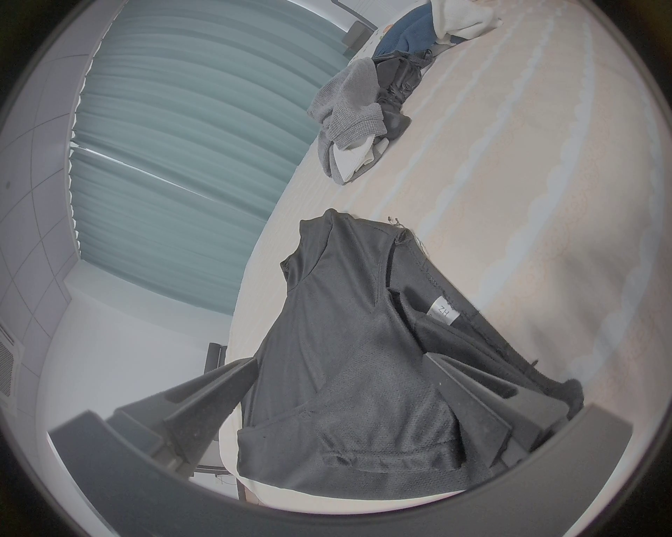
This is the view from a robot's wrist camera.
depth to the spot at pixel (368, 419): 12 centimetres.
farther from camera (the spot at pixel (413, 120) vs the spot at pixel (356, 369)): The spot at pixel (413, 120).
relative depth the spot at pixel (205, 265) wrt the spot at pixel (491, 349): 168 centimetres.
Distance (the spot at pixel (356, 369), the spot at pixel (292, 304)): 20 centimetres.
